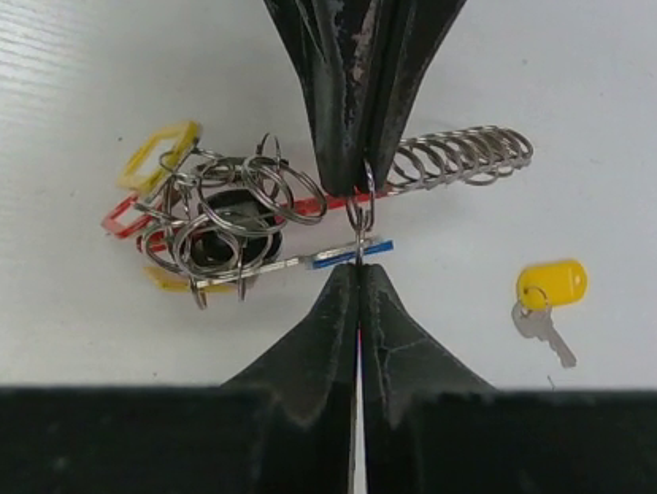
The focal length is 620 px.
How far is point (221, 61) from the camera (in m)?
0.244
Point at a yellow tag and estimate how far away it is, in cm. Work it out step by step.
Pixel: (143, 172)
Edge pixels: (128, 188), (190, 120)
Apparent span = sqrt((190 - 128)^2 + (188 - 120)^2) = 92 px
True span: about 3.4 cm
Distance from the camera = focal length * true span / apparent span = 620 * 3.4 / 92 = 22.9 cm
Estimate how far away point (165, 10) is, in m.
0.235
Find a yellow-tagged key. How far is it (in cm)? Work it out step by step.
Pixel: (556, 283)
Edge pixels: (548, 264), (555, 305)
Apparent span = sqrt((555 - 548)^2 + (305 - 264)^2) = 42 px
True span: about 2.1 cm
Distance from the camera = focal length * true span / apparent span = 620 * 2.1 / 42 = 31.0 cm
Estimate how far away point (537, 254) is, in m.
0.320
